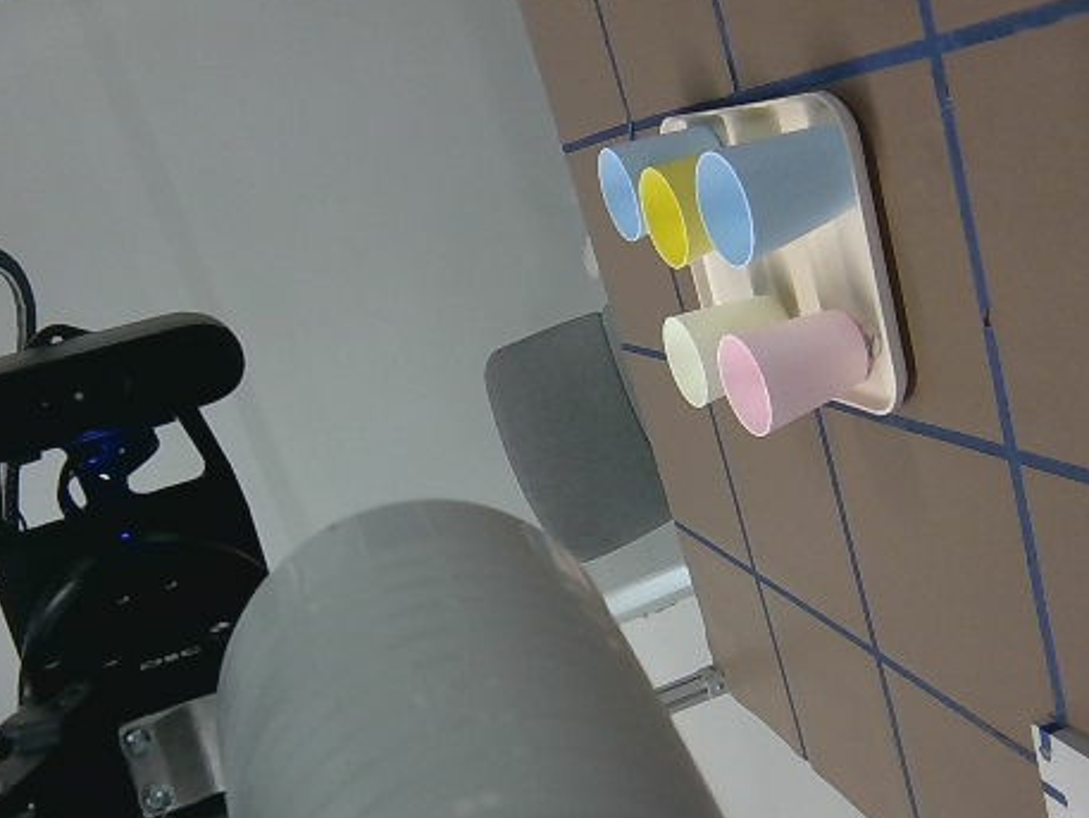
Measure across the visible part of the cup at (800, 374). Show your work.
Actual span ≈ 6.3 cm
Opposite edges: (775, 325), (816, 406)
Span in pixels = √((816 - 775)² + (406 - 325)²) = 91 px
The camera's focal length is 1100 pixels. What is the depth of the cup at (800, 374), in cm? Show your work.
Distance = focal length · actual span / span in pixels = 1100 · 6.3 / 91 = 76.2 cm
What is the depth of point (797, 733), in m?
1.245
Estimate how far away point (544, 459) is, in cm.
199.7
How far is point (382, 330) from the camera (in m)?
2.239
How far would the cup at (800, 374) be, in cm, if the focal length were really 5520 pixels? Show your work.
Distance = focal length · actual span / span in pixels = 5520 · 6.3 / 91 = 382.2 cm
